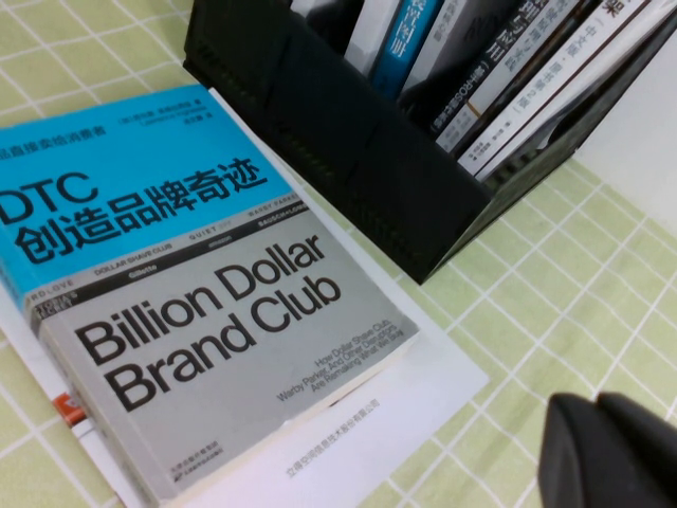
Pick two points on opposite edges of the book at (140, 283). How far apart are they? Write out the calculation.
Actual size ≈ 17.1 cm
Opposite edges: (46, 346), (289, 187)
Size in the image = sqrt((289 - 46)^2 + (346 - 187)^2) = 290 px
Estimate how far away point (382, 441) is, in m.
0.359
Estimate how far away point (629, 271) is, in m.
0.537
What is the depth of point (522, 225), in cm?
52.6
